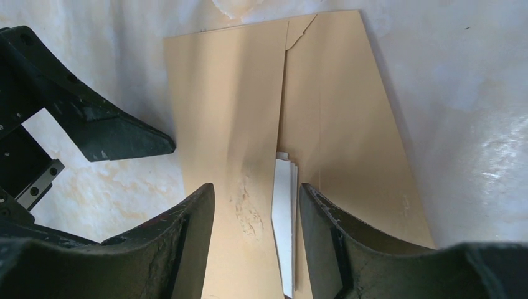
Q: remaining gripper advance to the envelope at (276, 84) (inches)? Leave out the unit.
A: 1.5
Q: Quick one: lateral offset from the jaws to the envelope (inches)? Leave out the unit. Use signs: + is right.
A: +0.4
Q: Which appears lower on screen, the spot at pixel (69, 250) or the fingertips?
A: the spot at pixel (69, 250)
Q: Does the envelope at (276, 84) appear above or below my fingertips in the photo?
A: above
